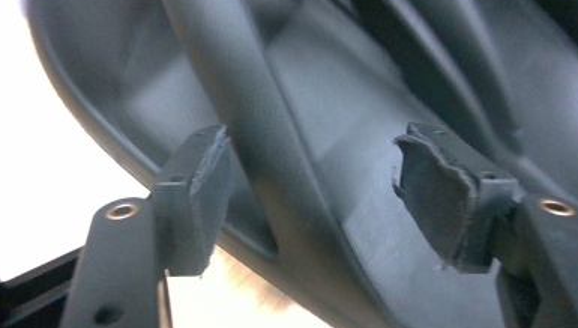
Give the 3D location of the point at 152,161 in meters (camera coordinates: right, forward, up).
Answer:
(-0.051, 0.121, 0.001)

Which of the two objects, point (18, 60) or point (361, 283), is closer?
point (361, 283)

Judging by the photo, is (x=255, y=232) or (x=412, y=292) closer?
(x=255, y=232)

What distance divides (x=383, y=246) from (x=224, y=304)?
74mm

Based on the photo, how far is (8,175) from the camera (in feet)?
0.439

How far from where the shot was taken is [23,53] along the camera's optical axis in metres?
0.146

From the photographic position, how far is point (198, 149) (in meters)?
0.086

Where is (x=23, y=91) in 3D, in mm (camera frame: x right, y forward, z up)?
(-116, 143, 32)

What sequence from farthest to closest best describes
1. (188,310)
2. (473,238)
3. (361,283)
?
(188,310), (361,283), (473,238)

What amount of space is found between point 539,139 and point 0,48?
10.92 inches

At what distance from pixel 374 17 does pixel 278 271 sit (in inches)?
5.64

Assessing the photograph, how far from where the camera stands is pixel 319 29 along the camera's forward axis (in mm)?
179

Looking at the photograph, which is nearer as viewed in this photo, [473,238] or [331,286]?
[473,238]

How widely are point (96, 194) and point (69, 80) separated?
0.047m

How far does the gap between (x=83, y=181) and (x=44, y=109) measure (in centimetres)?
3.7

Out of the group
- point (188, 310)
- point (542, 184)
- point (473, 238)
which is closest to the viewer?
point (473, 238)

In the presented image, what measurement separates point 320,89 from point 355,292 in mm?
105

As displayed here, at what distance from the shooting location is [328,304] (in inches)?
4.63

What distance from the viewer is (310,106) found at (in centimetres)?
16.5

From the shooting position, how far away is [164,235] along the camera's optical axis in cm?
7.5

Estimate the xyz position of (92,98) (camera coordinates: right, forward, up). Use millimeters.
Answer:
(-80, 132, 27)

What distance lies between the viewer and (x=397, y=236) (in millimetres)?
151

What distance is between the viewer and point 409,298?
144 mm
